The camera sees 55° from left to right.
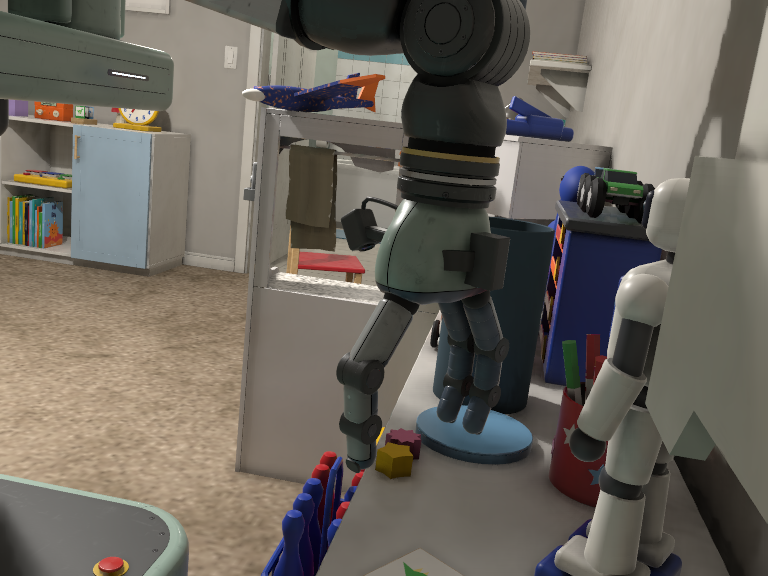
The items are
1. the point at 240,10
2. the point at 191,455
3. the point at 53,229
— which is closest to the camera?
the point at 240,10

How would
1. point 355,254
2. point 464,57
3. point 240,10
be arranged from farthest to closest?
point 355,254
point 240,10
point 464,57

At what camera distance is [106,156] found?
12.154ft

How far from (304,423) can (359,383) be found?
146.3cm

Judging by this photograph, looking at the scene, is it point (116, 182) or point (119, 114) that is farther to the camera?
point (119, 114)

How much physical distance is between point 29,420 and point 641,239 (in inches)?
70.89

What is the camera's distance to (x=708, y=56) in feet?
3.027

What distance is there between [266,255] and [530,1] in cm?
250.6

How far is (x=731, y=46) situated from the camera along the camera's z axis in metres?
0.822

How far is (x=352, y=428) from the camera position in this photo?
428 mm

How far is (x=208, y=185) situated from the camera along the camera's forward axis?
161.97 inches

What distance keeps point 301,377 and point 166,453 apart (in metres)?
0.455

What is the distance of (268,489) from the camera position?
1823mm

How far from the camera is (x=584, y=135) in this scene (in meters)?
2.526

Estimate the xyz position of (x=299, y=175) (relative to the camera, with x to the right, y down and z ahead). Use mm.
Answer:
(-200, -266, 1735)

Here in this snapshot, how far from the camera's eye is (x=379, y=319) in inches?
16.67

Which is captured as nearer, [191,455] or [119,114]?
[191,455]

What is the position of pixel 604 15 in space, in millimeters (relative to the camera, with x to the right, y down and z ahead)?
(734, -908, 2441)

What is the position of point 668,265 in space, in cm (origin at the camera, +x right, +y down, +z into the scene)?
(18.0, -1.4, 46.3)

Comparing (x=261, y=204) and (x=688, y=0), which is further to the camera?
(x=261, y=204)

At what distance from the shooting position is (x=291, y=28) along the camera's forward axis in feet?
1.470

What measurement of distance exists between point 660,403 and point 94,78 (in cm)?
82.5

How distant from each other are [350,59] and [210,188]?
10.033ft
